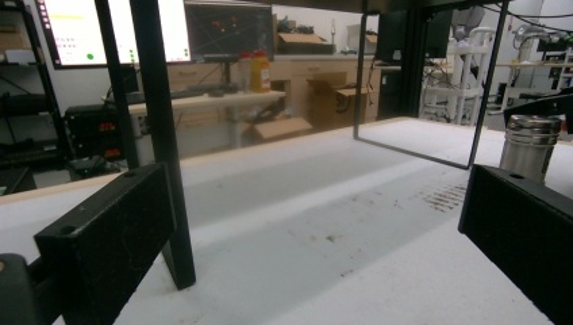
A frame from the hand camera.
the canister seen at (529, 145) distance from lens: 288 mm
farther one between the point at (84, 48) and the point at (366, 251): the point at (84, 48)
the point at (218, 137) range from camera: 450 mm
